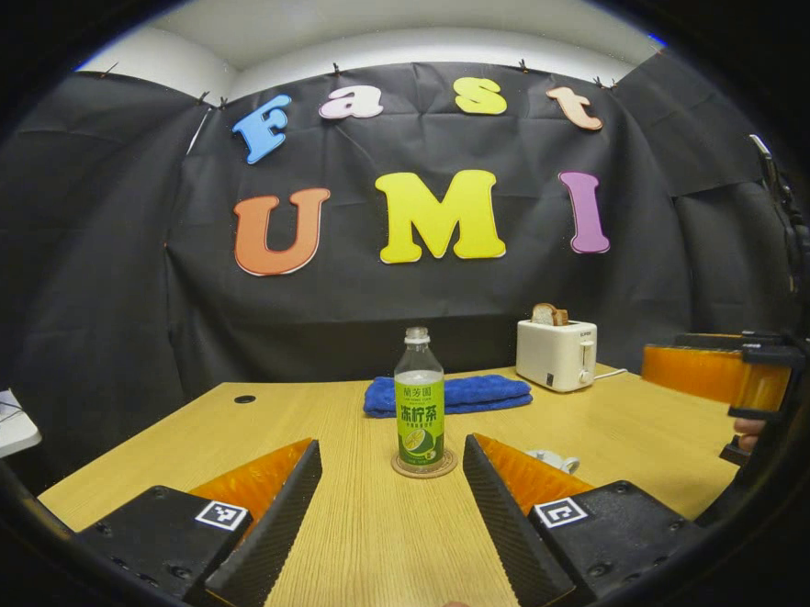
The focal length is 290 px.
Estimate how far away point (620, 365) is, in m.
0.670
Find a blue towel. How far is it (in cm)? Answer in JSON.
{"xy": [482, 392], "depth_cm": 51.9}
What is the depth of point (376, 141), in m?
0.720
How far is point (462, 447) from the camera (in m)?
0.375
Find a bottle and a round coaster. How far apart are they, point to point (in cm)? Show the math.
Bottle: at (416, 372), depth ≈ 31.7 cm
Round coaster: at (445, 468), depth ≈ 31.7 cm
Difference in the image plane ≈ 14.9 cm
Depth difference = 31.7 - 31.7 = 0.0 cm
Distance = √(difference in the image plane² + depth difference²) = √(14.9² + 0.0²) = 14.9 cm
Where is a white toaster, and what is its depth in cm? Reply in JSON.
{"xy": [556, 346], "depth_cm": 53.6}
